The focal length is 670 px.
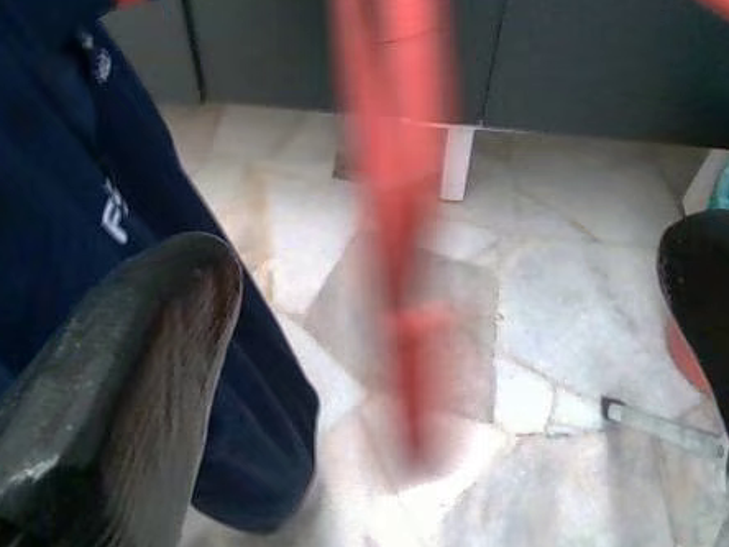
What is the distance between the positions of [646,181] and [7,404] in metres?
1.114

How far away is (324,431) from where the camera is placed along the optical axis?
80.5 centimetres

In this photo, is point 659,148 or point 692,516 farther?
point 659,148

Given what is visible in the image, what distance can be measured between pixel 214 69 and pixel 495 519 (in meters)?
0.632

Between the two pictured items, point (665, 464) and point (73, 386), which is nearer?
point (73, 386)

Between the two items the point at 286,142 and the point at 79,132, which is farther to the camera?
the point at 286,142

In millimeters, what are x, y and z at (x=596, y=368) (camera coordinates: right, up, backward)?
(298, -122, -863)

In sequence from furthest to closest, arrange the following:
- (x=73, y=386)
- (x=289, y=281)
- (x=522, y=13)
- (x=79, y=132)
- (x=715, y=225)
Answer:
(x=289, y=281) > (x=522, y=13) > (x=79, y=132) > (x=715, y=225) > (x=73, y=386)

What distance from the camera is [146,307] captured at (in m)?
0.071

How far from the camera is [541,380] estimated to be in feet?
2.796

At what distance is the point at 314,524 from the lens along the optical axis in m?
0.737

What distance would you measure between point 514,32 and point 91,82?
1.999 ft

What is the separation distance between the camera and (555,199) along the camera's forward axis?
1.031 m

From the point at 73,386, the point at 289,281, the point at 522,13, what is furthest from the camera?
the point at 289,281

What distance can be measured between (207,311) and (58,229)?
0.146 metres

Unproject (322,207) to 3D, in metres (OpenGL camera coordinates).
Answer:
(-0.063, 0.099, -1.012)

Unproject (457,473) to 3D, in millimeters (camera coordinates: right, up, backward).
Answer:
(107, -232, -778)

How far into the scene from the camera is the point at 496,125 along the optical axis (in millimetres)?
874

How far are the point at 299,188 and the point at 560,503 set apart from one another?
22.58 inches

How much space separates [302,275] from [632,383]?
456 millimetres

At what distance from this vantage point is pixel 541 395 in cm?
84.0

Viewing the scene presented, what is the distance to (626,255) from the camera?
3.180ft

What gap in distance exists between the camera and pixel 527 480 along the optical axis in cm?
77.6
